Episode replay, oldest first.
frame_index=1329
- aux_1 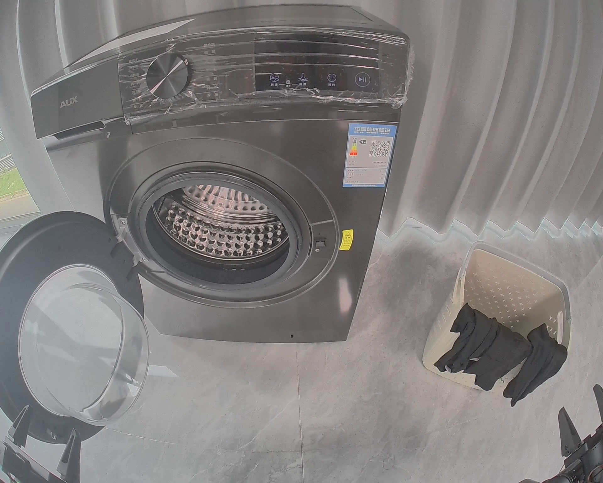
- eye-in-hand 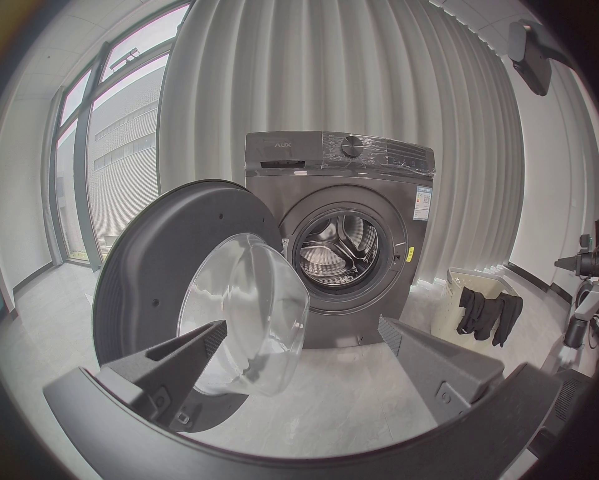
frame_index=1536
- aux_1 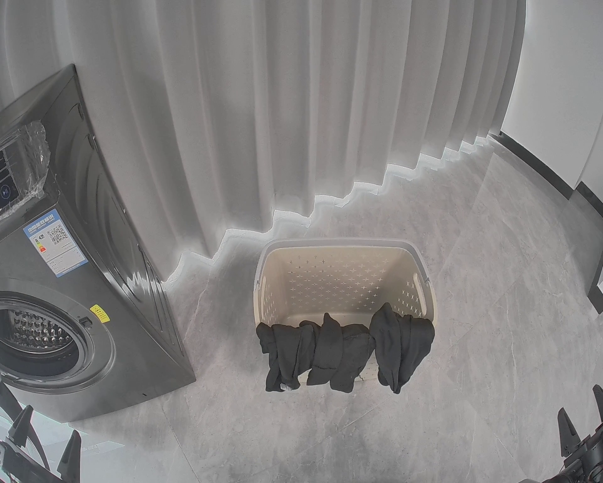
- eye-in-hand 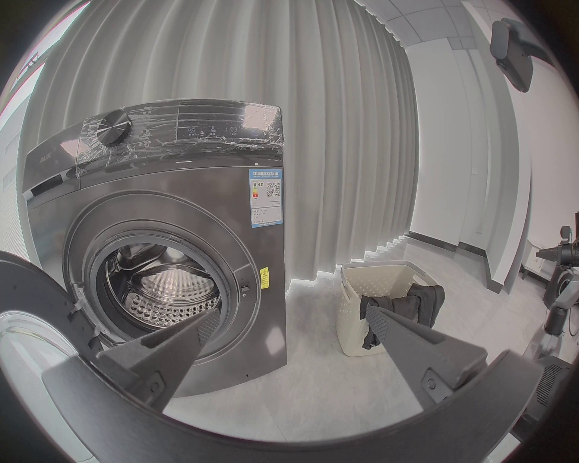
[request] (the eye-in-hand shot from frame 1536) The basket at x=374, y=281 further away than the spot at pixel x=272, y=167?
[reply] Yes
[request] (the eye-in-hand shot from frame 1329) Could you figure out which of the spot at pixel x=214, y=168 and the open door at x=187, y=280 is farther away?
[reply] I think the spot at pixel x=214, y=168.
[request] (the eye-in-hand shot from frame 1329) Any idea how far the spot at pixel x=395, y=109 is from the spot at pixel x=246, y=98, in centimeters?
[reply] They're about 84.7 centimeters apart.
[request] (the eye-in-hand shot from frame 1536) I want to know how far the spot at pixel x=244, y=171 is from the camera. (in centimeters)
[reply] The depth is 25.7 centimeters.
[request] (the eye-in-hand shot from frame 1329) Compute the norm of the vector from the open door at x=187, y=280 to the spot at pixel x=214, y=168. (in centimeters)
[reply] Estimated: 80.2 centimeters.
